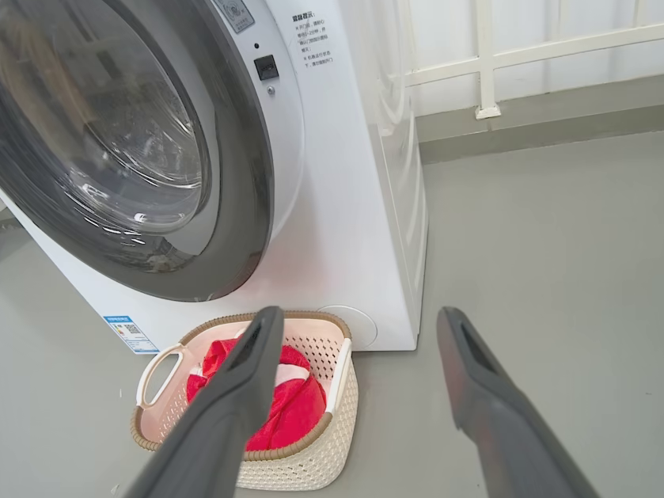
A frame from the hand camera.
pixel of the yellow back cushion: no yellow back cushion visible
pixel of the white railing: column 554, row 42
the surface at column 309, row 210 ↔ the surface at column 616, row 388 distance (meters): 0.471
